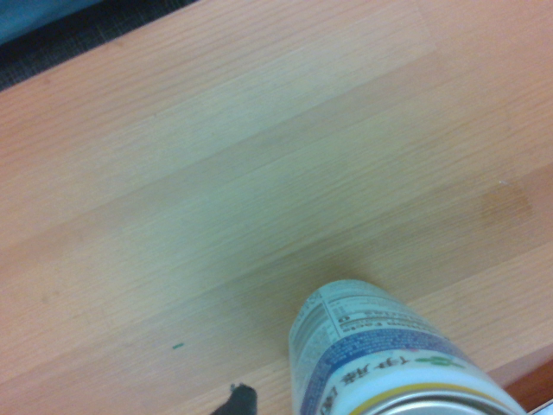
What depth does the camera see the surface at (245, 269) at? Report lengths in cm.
23.0
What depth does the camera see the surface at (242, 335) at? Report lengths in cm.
23.0
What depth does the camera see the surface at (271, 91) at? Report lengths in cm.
23.1
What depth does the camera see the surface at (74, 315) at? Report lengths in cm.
23.0
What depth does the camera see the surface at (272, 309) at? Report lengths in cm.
23.0
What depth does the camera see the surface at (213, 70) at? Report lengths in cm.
23.1
